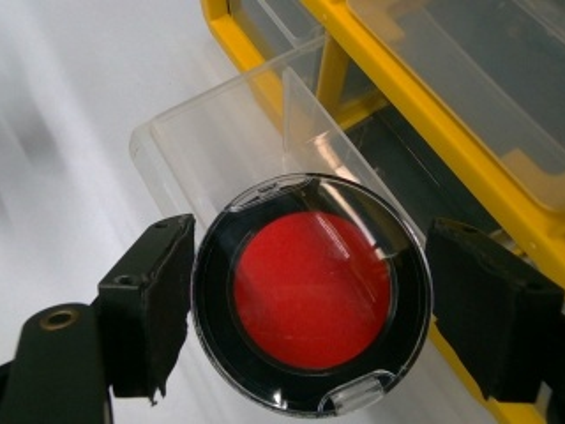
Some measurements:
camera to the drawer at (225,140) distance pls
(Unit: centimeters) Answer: about 26.2 cm
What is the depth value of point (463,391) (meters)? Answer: about 0.218 m
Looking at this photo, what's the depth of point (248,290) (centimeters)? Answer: about 8.2 cm
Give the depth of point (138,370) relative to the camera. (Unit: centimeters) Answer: about 6.5 cm
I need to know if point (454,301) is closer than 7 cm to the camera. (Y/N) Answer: N
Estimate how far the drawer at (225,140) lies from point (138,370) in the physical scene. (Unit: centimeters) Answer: about 21.2 cm
